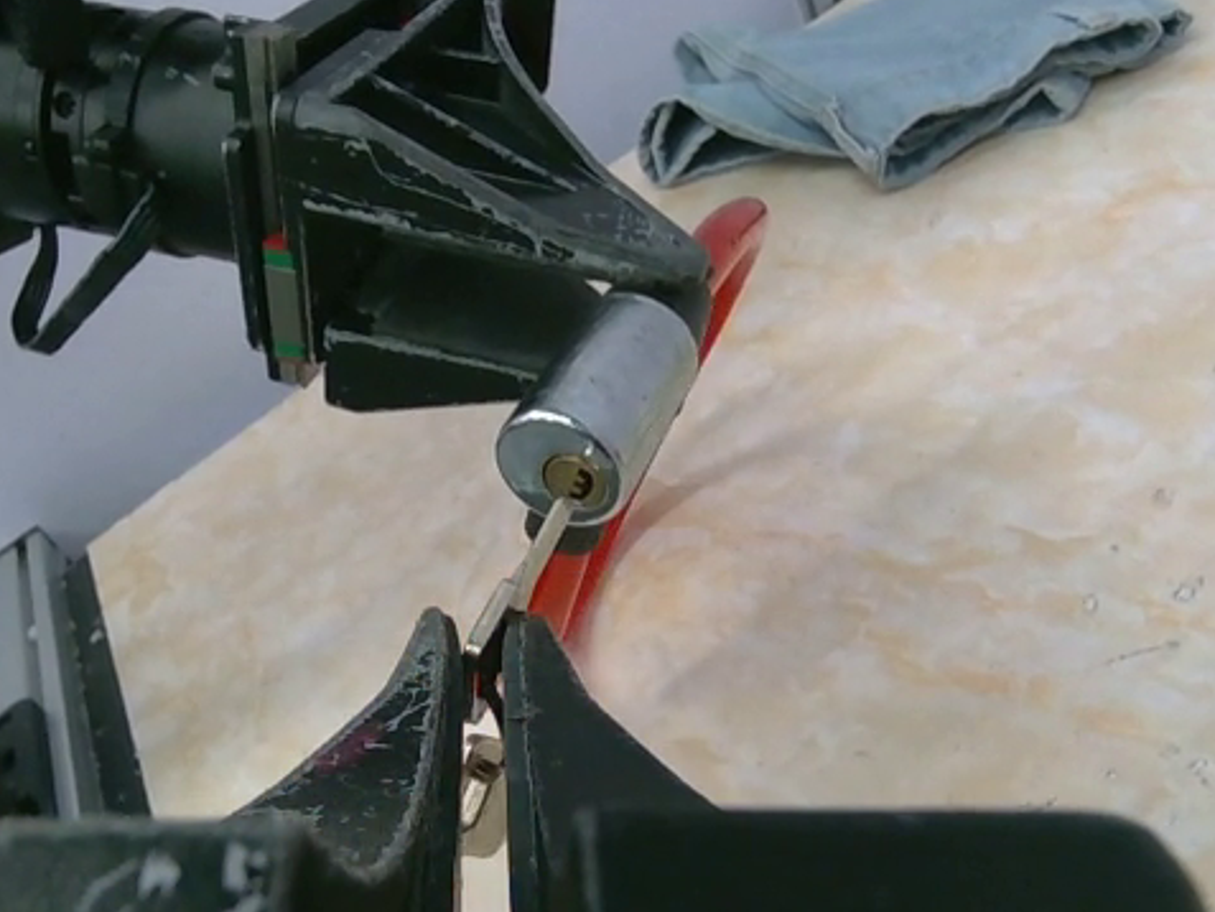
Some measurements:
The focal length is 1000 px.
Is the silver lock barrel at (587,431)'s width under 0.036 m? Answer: Yes.
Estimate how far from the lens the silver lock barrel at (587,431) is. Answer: About 16.3 cm.
